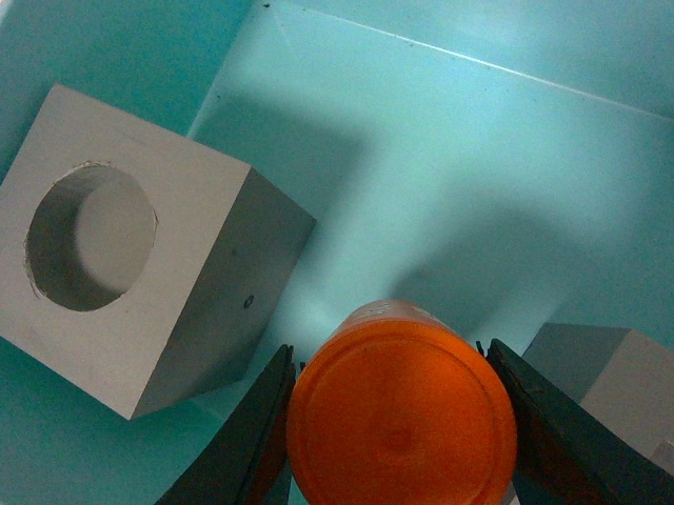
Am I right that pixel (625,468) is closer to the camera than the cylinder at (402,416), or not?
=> yes
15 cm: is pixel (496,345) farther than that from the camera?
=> no
